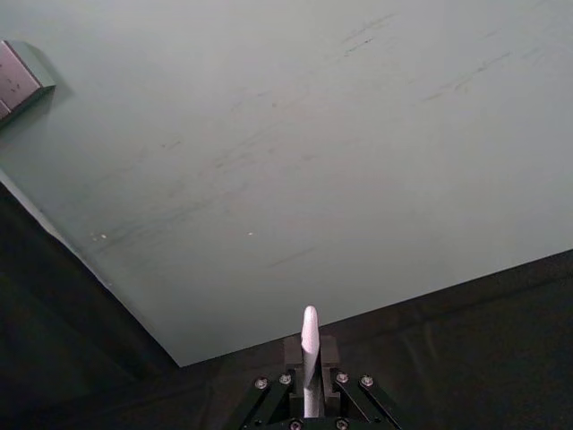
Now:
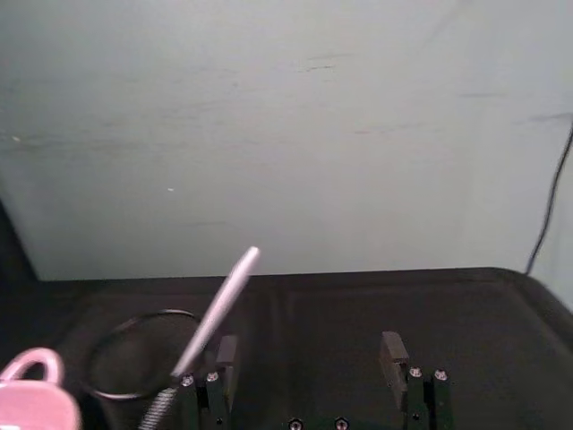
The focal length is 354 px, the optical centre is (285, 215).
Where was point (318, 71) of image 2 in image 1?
[357, 50]
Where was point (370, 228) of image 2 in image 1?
[481, 198]
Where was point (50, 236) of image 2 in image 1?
[163, 312]
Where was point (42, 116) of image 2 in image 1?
[115, 208]
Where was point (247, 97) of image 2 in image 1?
[291, 111]
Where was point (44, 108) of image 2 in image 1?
[114, 201]
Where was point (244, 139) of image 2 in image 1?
[305, 155]
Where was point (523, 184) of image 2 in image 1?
out of view
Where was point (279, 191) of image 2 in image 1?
[362, 194]
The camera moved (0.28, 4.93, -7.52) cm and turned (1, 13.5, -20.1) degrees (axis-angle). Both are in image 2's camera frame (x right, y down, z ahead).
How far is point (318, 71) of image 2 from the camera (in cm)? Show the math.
In image 1: (357, 50)
Lens distortion: small
Without the rotation = (357, 50) rotated by (-1, -13.5, 20.1) degrees = (323, 82)
Disparity in y = 82 − 71 = 11 px
Pixels from centre = 82 − 215 = -133 px
Depth = (focal length × move down − pixels from centre × move ahead) ÷ disparity = (354 × 4.93 − (-133) × (-7.52)) ÷ 11 = (1745.22 − 1000.16) ÷ 11 = 745.06 ÷ 11 = 67.7 cm
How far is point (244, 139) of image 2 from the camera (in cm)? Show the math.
In image 1: (305, 155)
Lens distortion: small
Without the rotation = (305, 155) rotated by (-1, -13.5, 20.1) degrees = (241, 157)
Disparity in y = 157 − 139 = 18 px
Pixels from centre = 157 − 215 = -58 px
Depth = (focal length × move down − pixels from centre × move ahead) ÷ disparity = (354 × 4.93 − (-58) × (-7.52)) ÷ 18 = (1745.22 − 436.16) ÷ 18 = 1309.06 ÷ 18 = 72.7 cm
